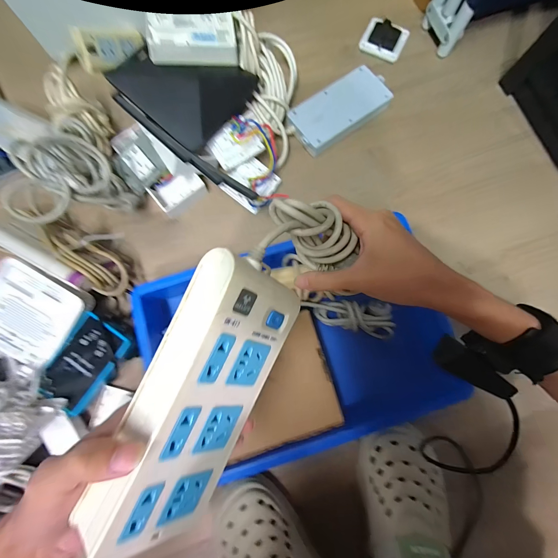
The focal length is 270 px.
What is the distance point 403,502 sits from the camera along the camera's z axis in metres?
0.363

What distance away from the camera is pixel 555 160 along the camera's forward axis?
0.527 meters

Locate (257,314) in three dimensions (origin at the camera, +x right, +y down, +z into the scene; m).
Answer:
(-0.015, 0.025, 0.191)

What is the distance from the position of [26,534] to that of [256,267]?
0.213 m

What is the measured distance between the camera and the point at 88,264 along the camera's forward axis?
0.399m

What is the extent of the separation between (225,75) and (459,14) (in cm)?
44.7

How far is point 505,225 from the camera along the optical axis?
19.40 inches

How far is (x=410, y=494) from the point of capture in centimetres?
36.7

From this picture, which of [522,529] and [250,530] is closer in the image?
[250,530]

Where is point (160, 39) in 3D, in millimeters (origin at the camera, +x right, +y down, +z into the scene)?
(-194, -393, 445)

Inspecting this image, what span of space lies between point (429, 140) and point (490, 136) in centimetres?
12.3

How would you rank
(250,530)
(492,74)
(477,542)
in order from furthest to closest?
(492,74)
(477,542)
(250,530)

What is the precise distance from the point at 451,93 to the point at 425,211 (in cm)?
27.0

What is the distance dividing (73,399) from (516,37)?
1.087 m

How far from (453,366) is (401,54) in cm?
62.5

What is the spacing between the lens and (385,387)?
1.422ft

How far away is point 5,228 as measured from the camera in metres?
0.414

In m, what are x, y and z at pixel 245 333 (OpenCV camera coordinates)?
(-0.023, 0.038, 0.188)

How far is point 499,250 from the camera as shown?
48.9 centimetres

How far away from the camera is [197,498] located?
7.84 inches

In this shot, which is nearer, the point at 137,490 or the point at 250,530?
the point at 137,490

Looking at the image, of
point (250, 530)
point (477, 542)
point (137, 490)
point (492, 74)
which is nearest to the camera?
point (137, 490)

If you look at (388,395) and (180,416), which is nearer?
(180,416)
